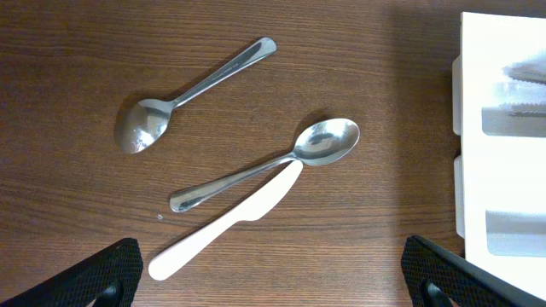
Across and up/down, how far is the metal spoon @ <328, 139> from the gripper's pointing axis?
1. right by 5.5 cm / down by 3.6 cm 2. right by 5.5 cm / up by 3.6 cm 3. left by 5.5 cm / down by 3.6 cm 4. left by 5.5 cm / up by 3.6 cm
1
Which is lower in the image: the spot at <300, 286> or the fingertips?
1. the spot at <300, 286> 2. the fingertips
1
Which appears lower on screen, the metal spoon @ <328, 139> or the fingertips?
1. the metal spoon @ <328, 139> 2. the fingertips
2
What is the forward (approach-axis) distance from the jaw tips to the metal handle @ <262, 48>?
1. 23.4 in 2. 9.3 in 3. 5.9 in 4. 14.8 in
2
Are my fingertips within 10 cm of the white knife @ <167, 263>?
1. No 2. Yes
1
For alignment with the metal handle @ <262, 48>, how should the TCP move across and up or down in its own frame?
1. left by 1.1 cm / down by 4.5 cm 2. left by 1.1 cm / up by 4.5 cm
2
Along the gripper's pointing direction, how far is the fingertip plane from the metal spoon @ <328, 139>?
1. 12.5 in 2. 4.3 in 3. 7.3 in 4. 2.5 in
3
